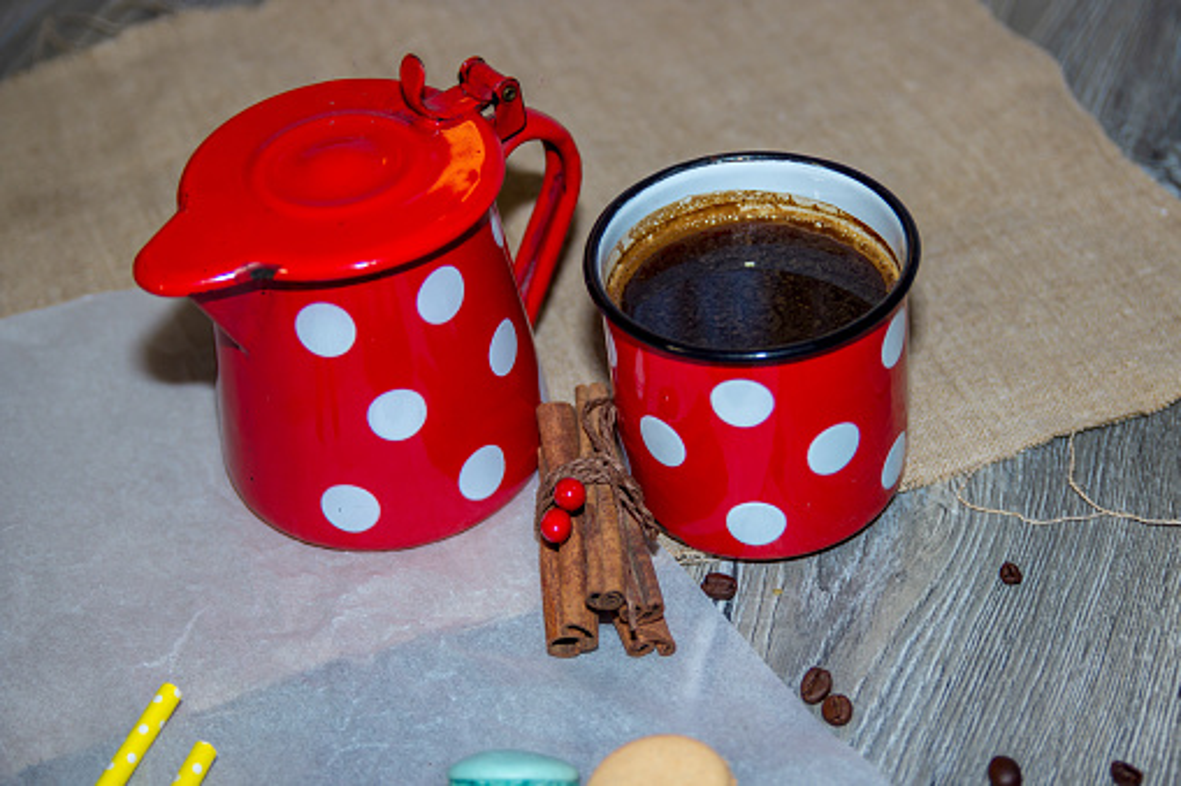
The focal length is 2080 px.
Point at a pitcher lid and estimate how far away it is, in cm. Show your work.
Location: (335, 182)
Opposite edges: (135, 265), (520, 112)
Size in the image = √((520 - 135)² + (265 - 112)²) = 414 px
Real size ≈ 10.8 cm
Distance = focal length × real size / size in the image = 2080 × 10.8 / 414 = 54.3 cm
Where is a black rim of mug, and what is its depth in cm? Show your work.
Location: (773, 351)
Opposite edges: (583, 274), (917, 263)
Size in the image = √((917 - 583)² + (274 - 263)²) = 334 px
Real size ≈ 8.4 cm
Distance = focal length × real size / size in the image = 2080 × 8.4 / 334 = 52.3 cm
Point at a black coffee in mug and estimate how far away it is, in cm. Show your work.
Location: (750, 272)
Opposite edges: (611, 277), (896, 265)
Size in the image = √((896 - 611)² + (277 - 265)²) = 285 px
Real size ≈ 7.9 cm
Distance = focal length × real size / size in the image = 2080 × 7.9 / 285 = 57.7 cm
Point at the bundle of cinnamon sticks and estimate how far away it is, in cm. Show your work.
Location: (595, 548)
Opposite edges: (578, 386), (629, 655)
Size in the image = √((629 - 578)² + (655 - 386)²) = 274 px
Real size ≈ 7.3 cm
Distance = focal length × real size / size in the image = 2080 × 7.3 / 274 = 55.4 cm
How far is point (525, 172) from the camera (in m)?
0.723
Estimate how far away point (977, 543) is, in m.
0.575
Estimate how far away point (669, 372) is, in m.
0.535
